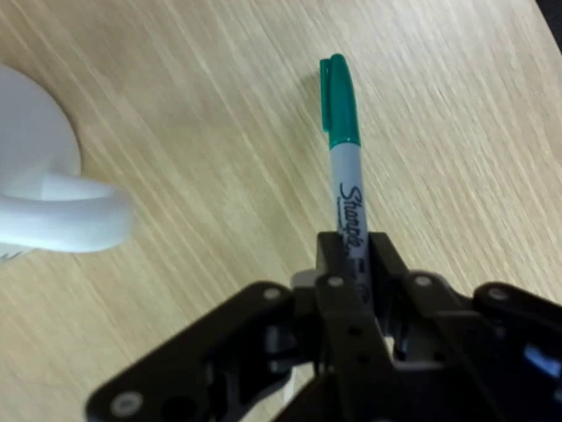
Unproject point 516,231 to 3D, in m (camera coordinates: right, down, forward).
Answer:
(0.124, 0.011, 0.241)

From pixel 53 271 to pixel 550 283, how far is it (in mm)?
268

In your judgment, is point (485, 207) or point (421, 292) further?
point (485, 207)

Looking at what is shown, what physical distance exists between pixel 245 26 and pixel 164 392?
181mm

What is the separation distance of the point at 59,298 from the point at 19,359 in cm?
4.4

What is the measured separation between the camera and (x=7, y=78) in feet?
0.624

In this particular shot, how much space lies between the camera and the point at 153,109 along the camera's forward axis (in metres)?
0.223

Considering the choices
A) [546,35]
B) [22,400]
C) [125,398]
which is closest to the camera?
[125,398]

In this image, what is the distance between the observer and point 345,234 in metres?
0.163

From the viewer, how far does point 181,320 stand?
0.246m

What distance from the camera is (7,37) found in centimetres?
21.4

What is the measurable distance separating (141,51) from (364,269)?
0.150 m

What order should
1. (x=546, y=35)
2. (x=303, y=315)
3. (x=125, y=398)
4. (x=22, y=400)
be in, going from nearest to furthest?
1. (x=125, y=398)
2. (x=303, y=315)
3. (x=546, y=35)
4. (x=22, y=400)

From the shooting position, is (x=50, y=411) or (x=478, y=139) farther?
(x=50, y=411)

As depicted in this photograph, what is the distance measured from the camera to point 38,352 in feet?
0.808

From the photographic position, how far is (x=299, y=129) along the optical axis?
227mm

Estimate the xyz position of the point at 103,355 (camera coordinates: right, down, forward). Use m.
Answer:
(-0.099, 0.080, 0.248)

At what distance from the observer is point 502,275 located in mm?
246

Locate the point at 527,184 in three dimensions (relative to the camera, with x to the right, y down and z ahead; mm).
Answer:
(127, -14, 237)

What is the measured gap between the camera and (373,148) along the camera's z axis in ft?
0.756

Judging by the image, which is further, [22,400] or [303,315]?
[22,400]

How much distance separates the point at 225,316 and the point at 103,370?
177 mm

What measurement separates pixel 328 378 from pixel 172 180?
6.38 inches
